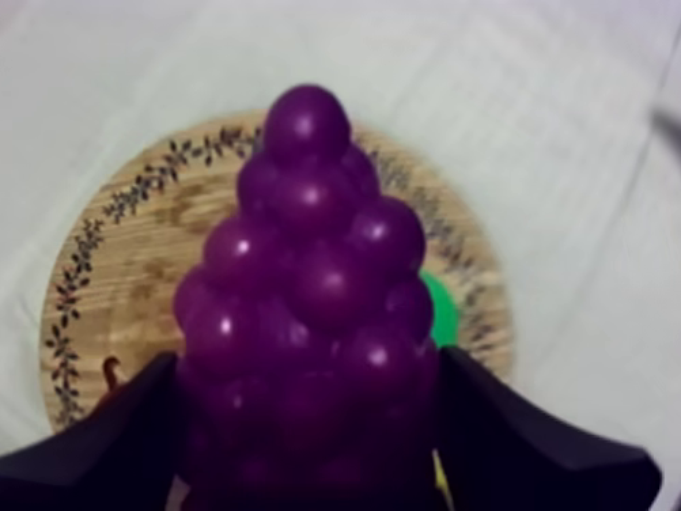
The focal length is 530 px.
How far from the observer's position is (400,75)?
38.8 centimetres

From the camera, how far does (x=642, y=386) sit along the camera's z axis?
328 millimetres

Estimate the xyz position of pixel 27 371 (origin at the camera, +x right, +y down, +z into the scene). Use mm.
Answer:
(-235, 89, 340)

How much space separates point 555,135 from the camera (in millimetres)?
374

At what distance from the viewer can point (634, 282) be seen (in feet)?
1.14

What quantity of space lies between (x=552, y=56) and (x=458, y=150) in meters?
0.13

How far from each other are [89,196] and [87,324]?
0.332 feet

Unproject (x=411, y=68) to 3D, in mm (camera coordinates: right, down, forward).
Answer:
(57, -145, 389)

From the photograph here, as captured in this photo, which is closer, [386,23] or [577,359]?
[577,359]

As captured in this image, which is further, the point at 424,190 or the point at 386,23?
the point at 386,23

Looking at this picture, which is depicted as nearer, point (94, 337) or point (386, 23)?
point (94, 337)

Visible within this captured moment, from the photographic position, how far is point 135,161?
0.36 m

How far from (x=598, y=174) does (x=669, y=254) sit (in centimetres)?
8.5

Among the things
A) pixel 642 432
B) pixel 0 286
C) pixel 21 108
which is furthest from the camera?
pixel 21 108

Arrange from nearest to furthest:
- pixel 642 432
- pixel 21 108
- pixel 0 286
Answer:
pixel 642 432
pixel 0 286
pixel 21 108

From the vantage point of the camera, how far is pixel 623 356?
33.4 cm

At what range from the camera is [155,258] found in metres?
0.35

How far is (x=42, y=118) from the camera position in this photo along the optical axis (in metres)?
0.39

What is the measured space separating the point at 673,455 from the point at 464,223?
0.789 feet

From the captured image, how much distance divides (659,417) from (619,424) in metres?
0.04

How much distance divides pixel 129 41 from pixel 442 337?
35.3 cm

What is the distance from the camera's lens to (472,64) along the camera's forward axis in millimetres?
389

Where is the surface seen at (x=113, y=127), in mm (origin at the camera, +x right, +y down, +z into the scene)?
(-180, -104, 385)
